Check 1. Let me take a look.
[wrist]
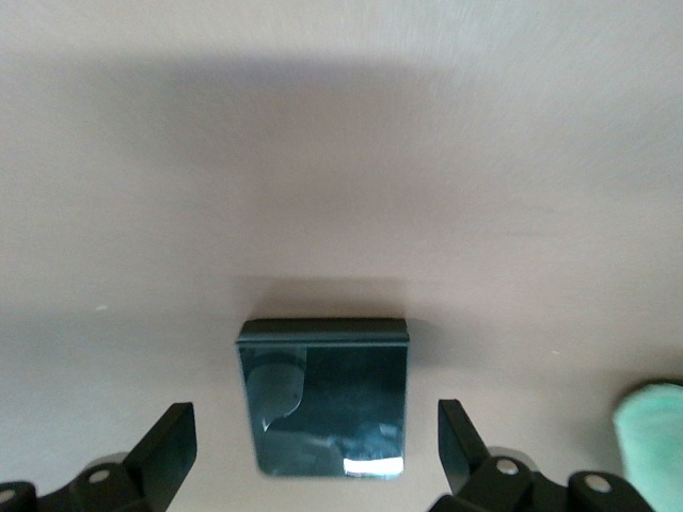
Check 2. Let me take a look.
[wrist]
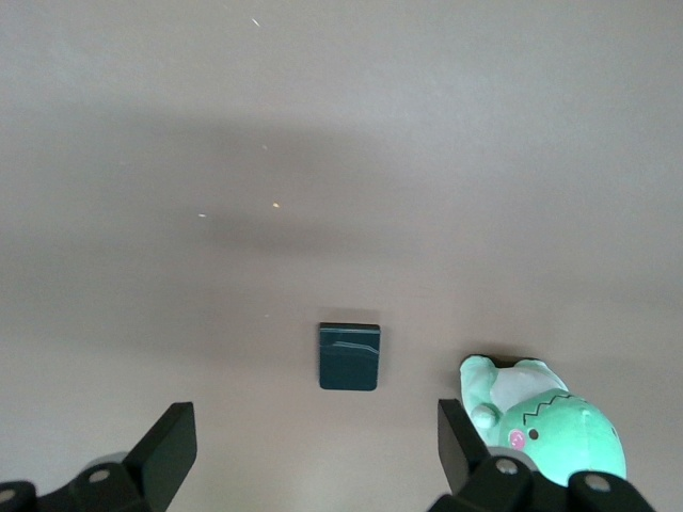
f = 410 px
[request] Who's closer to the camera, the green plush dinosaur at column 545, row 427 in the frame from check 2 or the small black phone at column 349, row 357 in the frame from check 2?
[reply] That would be the green plush dinosaur.
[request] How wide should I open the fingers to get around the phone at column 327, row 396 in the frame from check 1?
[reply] Close to 6.5 centimeters.
